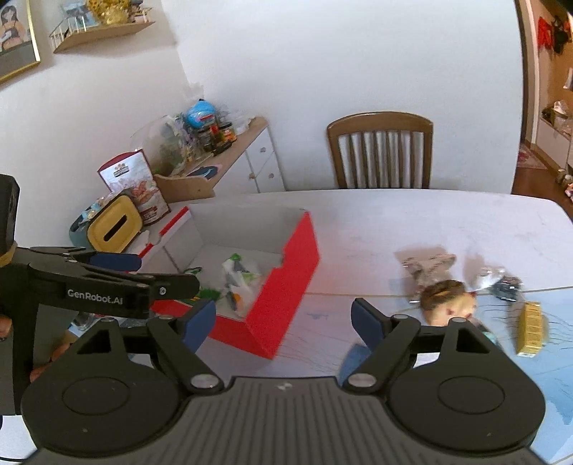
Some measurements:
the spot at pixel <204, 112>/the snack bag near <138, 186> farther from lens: The spot at pixel <204, 112>
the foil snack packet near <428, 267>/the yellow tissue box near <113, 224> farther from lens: The yellow tissue box
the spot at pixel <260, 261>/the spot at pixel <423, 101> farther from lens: The spot at pixel <423, 101>
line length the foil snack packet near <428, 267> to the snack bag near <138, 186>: 73.4 centimetres
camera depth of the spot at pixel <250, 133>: 110.9 centimetres
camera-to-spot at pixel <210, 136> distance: 102.3 centimetres
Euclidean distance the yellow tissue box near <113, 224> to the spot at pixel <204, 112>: 72.6 centimetres
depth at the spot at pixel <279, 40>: 91.2 centimetres
